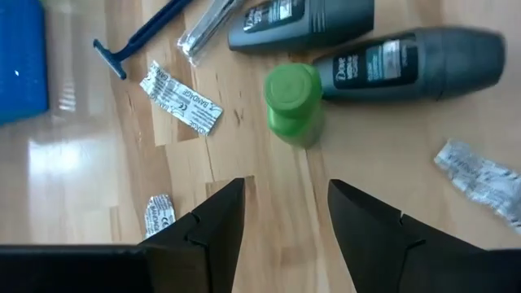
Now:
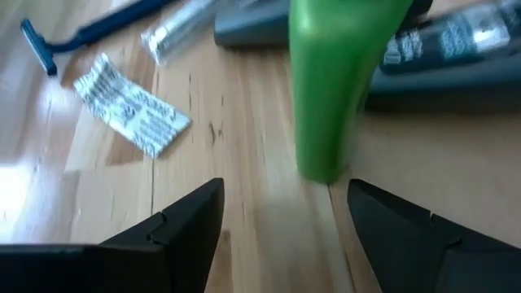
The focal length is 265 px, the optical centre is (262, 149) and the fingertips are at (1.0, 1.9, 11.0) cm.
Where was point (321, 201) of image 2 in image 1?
[301, 158]
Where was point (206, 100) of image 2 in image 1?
[230, 93]
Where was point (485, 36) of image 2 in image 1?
[389, 71]
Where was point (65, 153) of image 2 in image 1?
[152, 133]
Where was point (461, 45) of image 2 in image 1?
[377, 74]
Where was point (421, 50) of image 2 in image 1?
[355, 75]
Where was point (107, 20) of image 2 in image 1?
[146, 28]
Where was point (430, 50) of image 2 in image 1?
[360, 75]
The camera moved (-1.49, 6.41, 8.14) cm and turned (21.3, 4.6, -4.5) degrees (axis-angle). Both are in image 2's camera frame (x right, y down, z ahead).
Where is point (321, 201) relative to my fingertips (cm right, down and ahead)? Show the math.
Match in image 1: (301, 158)
Lens distortion: small
With the camera's turn undone = (301, 158) rotated by (-21.3, -4.6, 4.5) degrees = (277, 265)
Disparity in y = 265 − 201 = 64 px
Pixels from centre = 265 − 149 = 116 px
Depth = (focal length × move down − pixels from centre × move ahead) / disparity = (265 × 6.41 − 116 × 8.14) / 64 = (1698.65 − 944.24) / 64 = 754.41 / 64 = 11.8 cm
Right of the camera = (x − centre x) × depth / focal length = (321 − 262) × 11.8 / 265 = 2.6 cm
Down from the camera = (y − centre y) × depth / focal length = (201 − 149) × 11.8 / 265 = 2.3 cm
From the fingertips = (right, down, depth) − fingertips = (2.6, 2.3, 11.8) − (1.0, 1.9, 11.0) = (1.6, 0.4, 0.8) cm
Between the fingers? maybe
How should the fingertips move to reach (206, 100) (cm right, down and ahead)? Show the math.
Match in image 1: (230, 93)
Lens distortion: small
With the camera's turn undone = (230, 93) rotated by (-21.3, -4.6, 4.5) degrees = (209, 189)
Disparity in y = 189 − 100 = 89 px
Pixels from centre = 189 − 149 = 40 px
Depth = (focal length × move down − pixels from centre × move ahead) / disparity = (265 × 6.41 − 40 × 8.14) / 89 = (1698.65 − 325.6) / 89 = 1373.05 / 89 = 15.4 cm
Right of the camera = (x − centre x) × depth / focal length = (206 − 262) × 15.4 / 265 = -3.3 cm
Down from the camera = (y − centre y) × depth / focal length = (100 − 149) × 15.4 / 265 = -2.8 cm
From the fingertips = (right, down, depth) − fingertips = (-3.3, -2.8, 15.4) − (1.0, 1.9, 11.0) = (-4.3, -4.7, 4.4) cm
Between the fingers? no
